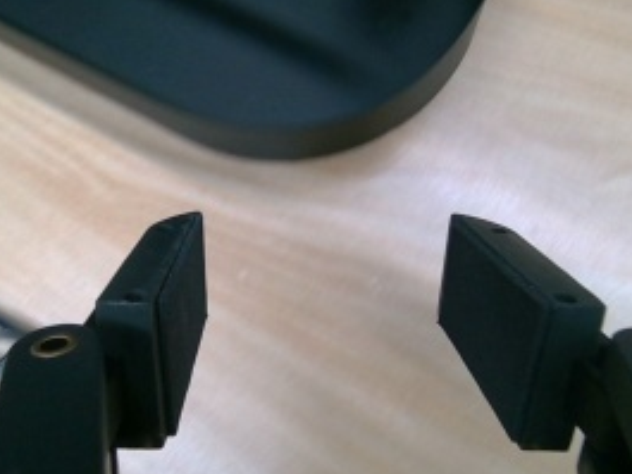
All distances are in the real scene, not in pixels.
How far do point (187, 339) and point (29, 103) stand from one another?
0.166m

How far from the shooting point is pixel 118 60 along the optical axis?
204 millimetres

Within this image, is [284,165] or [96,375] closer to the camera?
[96,375]

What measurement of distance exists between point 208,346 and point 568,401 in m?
0.124

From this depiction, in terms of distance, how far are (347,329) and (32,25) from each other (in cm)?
18.1

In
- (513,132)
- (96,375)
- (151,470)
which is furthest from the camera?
(513,132)

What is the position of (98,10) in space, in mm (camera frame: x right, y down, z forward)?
(-91, -94, 209)

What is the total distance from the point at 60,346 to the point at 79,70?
171 mm

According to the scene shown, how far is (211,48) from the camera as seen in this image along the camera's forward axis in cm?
20.2

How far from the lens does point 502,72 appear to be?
0.195 m

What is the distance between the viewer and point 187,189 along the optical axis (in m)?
0.191

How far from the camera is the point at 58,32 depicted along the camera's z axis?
208 mm

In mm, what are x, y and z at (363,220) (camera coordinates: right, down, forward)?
(16, -6, 184)

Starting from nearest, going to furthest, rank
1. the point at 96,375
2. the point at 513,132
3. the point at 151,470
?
1. the point at 96,375
2. the point at 151,470
3. the point at 513,132

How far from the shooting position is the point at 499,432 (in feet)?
0.548

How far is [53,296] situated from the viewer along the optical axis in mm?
184

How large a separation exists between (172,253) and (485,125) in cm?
14.1

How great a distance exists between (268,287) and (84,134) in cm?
9.6

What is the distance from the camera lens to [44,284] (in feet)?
0.607

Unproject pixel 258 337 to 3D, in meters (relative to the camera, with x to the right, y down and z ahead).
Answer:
(-0.020, 0.034, 0.177)

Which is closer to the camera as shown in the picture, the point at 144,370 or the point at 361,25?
the point at 144,370

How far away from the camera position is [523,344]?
0.080 meters
